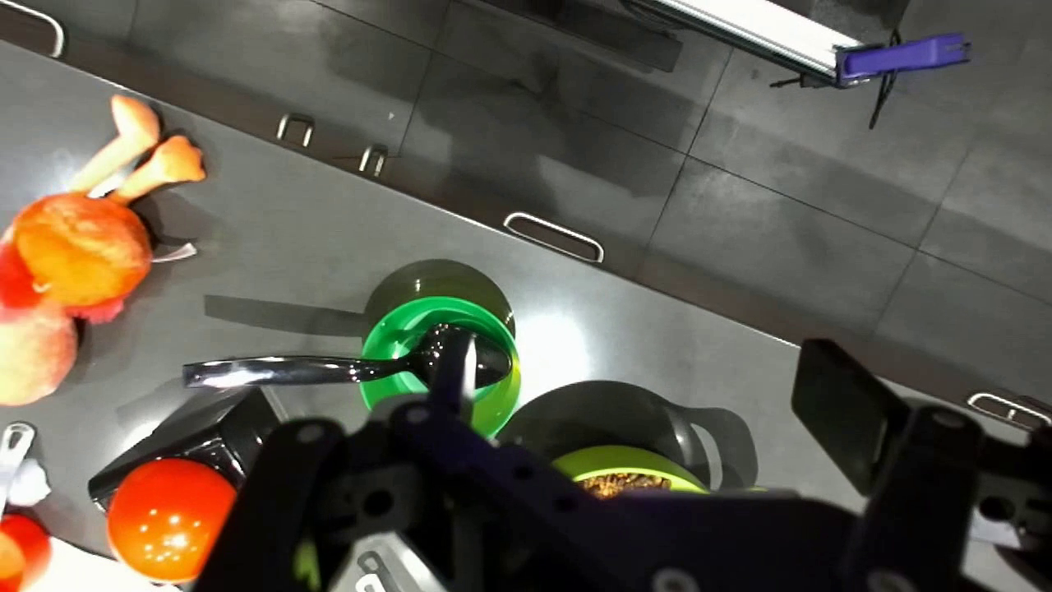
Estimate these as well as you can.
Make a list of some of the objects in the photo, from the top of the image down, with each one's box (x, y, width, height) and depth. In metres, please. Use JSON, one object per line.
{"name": "orange plush toy", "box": [0, 96, 205, 309], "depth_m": 0.386}
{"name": "green bowl", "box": [360, 297, 161, 140], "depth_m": 0.458}
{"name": "black ladle", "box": [182, 323, 329, 65], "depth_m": 0.458}
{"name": "green bowl", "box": [552, 446, 156, 47], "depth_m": 0.433}
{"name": "red ball", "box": [108, 459, 128, 124], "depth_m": 0.382}

